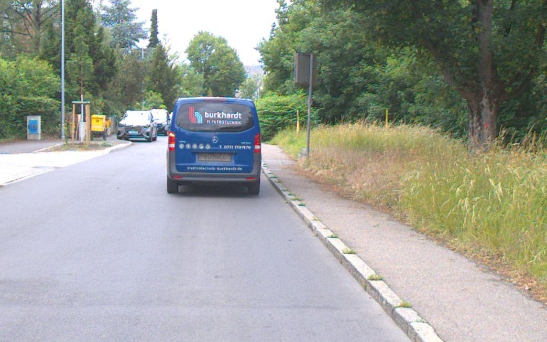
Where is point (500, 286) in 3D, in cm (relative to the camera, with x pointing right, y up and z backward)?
(203, -98, -778)

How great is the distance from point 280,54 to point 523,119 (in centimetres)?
2846

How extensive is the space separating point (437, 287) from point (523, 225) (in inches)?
79.4

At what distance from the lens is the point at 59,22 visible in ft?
150

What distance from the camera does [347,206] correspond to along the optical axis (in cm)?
1442

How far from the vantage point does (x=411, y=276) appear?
7939mm

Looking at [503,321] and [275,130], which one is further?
[275,130]

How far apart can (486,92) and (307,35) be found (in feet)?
97.4

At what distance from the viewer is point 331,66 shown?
49.3 m

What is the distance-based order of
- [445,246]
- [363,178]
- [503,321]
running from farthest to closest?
[363,178] → [445,246] → [503,321]

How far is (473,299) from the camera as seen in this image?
7.06 meters

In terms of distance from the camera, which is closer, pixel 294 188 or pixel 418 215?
pixel 418 215

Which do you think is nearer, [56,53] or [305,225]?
[305,225]

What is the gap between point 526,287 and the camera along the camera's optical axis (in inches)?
305

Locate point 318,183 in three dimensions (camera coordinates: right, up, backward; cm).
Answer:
(100, -27, -1919)

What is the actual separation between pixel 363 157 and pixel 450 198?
26.0 ft

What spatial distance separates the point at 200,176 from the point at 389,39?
25.0 ft

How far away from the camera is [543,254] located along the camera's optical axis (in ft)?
25.9

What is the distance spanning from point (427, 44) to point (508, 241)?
12.8 metres

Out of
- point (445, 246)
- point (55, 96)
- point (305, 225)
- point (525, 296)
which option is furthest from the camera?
point (55, 96)

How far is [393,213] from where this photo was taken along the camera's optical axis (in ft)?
44.6

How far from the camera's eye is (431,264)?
28.7 feet

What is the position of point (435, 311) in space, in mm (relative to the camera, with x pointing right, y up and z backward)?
(1218, -1005, -6557)
